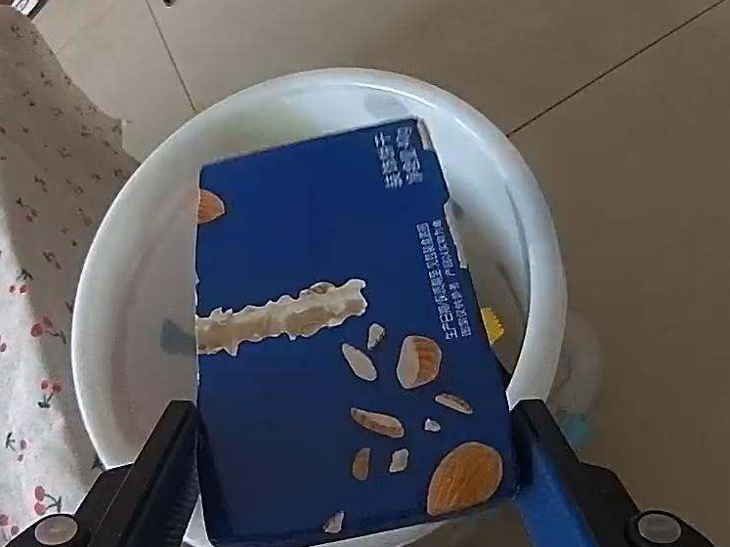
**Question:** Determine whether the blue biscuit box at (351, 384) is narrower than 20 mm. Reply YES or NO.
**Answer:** NO

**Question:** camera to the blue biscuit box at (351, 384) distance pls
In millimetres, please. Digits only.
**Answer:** 109

